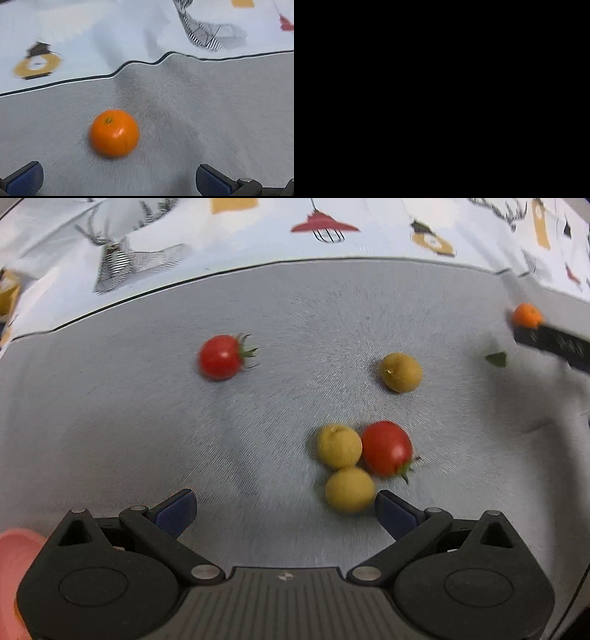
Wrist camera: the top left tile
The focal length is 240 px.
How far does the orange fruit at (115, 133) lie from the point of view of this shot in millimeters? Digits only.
179
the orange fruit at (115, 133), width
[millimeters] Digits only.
41
